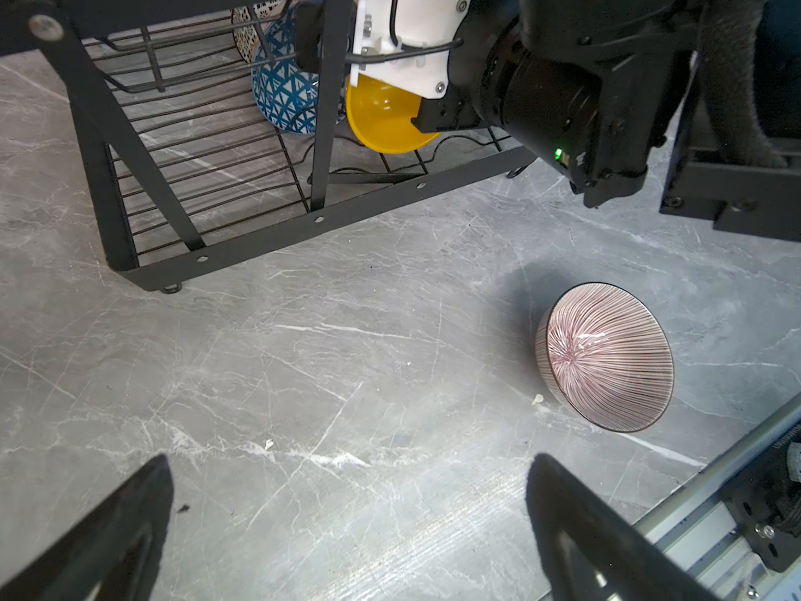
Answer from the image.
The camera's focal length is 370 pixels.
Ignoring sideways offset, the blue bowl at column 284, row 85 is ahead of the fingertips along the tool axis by 0.291 m.
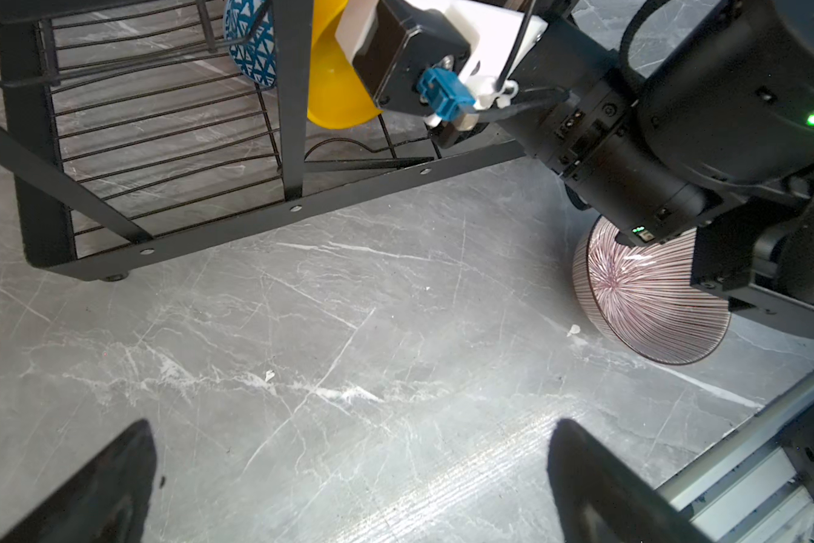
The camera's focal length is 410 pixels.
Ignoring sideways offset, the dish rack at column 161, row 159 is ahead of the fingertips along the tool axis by 0.241 m.
